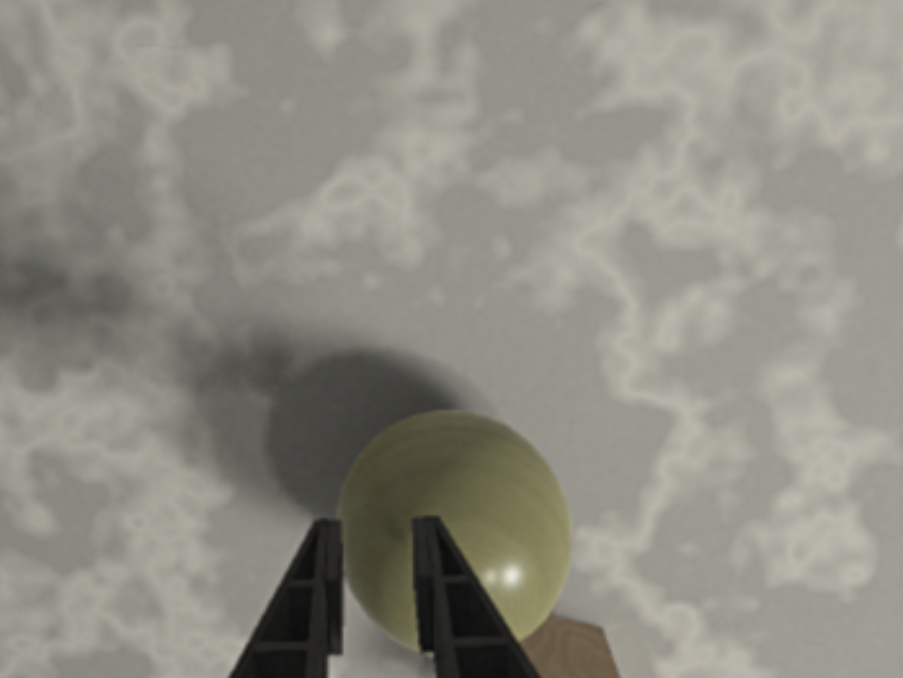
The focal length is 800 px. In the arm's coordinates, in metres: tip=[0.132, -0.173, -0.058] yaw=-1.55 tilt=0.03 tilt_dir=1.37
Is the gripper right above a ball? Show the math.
Ball: pixel (473, 501)
Going straight down, the gripper lands at: (378, 493)
Error right in the picture ≈ 0.019 m
Error up in the picture ≈ 0.002 m
Picture right, in the arm's axes = (cos(yaw), sin(yaw)) = (cos(-1.55), sin(-1.55)) = (0.021, -1.000)
Picture up, in the arm's axes = (-sin(yaw), cos(yaw)) = (1.000, 0.021)
Move = error right · picture right + error up · picture up = 0.019 · (0.021, -1.000) + 0.002 · (1.000, 0.021) = (0.002, -0.019) m
New position = tip + move = (0.132, -0.173) + (0.002, -0.019) = (0.134, -0.192) m
Length of the move = √(0.002² + (-0.019)²) = 0.019 m
Lined up (within 0.02 m)? 0.019 < 0.02, so yes
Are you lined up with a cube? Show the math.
Cube: pixel (576, 663)
Going straight down, the gripper lands at: (378, 493)
Error right in the picture ≈ 0.048 m
Error up in the picture ≈ -0.063 m
Picture right, in the arm's axes = (cos(yaw), sin(yaw)) = (cos(-1.55), sin(-1.55)) = (0.021, -1.000)
Picture up, in the arm's axes = (-sin(yaw), cos(yaw)) = (1.000, 0.021)
Move = error right · picture right + error up · picture up = 0.048 · (0.021, -1.000) + (-0.063) · (1.000, 0.021) = (-0.062, -0.049) m
New position = tip + move = (0.132, -0.173) + (-0.062, -0.049) = (0.070, -0.222) m
Length of the move = √((-0.062)² + (-0.049)²) = 0.079 m
Lined up (within 0.02 m)? 0.079 ≥ 0.02, so no
